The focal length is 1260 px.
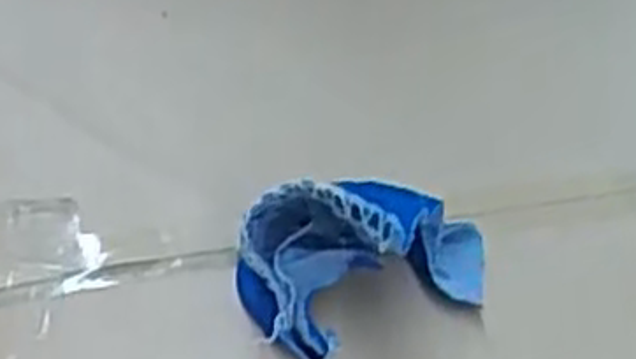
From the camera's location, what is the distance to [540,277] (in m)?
0.33

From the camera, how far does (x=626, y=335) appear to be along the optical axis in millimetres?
324

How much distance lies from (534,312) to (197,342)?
0.09 meters

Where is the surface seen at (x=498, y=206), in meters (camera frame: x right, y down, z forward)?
(0.051, 0.008, 0.357)

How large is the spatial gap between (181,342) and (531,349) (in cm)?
8.7

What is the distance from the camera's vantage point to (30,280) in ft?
1.03

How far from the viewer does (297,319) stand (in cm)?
30.1

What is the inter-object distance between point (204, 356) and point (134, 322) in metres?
0.02

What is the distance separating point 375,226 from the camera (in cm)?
28.2

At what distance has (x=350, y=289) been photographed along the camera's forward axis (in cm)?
31.2

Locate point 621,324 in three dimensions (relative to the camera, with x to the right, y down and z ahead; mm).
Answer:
(78, 37, 327)

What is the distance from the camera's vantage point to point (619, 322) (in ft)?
1.07

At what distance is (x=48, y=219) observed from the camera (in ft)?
1.07

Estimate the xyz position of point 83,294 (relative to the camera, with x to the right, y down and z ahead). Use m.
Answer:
(-0.059, 0.029, 0.314)

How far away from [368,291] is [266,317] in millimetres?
27

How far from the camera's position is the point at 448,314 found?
0.32m
